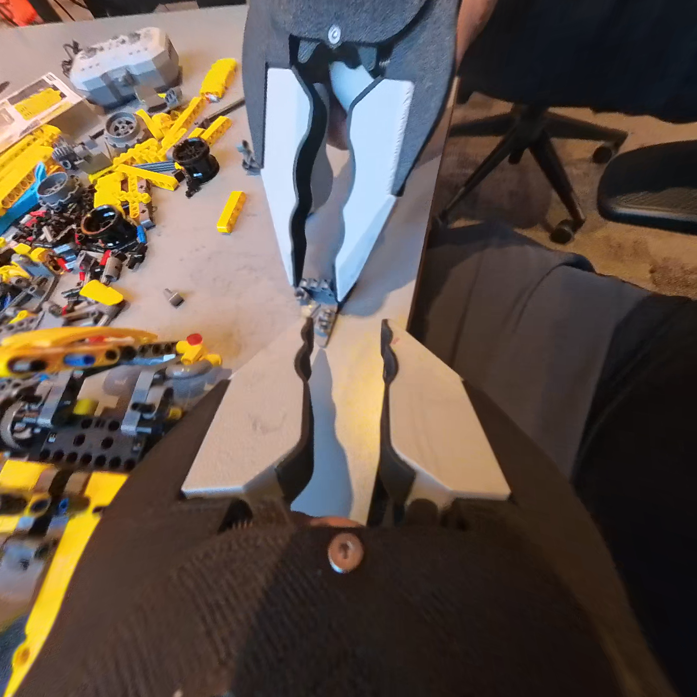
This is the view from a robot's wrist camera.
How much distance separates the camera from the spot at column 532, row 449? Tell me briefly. The distance from the camera to the spot at column 532, row 449 is 2.8 in.
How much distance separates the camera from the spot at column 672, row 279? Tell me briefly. The distance from the camera to the spot at column 672, row 279 is 33.5 in.
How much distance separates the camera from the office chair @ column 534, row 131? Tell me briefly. The distance from the camera to the office chair @ column 534, row 131 is 32.6 in.
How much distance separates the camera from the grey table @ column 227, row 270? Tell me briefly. The distance from the camera to the grey table @ column 227, row 270 is 8.4 in.
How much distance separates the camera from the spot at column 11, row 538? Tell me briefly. The distance from the camera to the spot at column 11, row 538 is 4.5 in.
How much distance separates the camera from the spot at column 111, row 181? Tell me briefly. The distance from the camera to the spot at column 111, row 181 is 10.3 in.
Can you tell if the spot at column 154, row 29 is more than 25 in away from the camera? Nope
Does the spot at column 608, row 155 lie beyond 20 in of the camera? Yep
